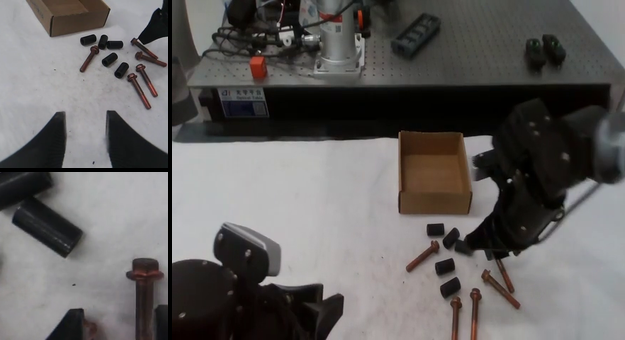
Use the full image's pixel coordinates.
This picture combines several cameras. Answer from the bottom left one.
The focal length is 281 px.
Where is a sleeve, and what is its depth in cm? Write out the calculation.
Location: (48, 226)
Edges: (38, 239), (56, 212)
Apparent size = sqrt((56 - 38)**2 + (239 - 212)**2) = 32 px
Actual size ~ 1.7 cm
Depth = focal length * actual size / apparent size = 281 * 1.7 / 32 = 14.9 cm
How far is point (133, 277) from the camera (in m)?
0.148
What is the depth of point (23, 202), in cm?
14.0
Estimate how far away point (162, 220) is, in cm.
15.0
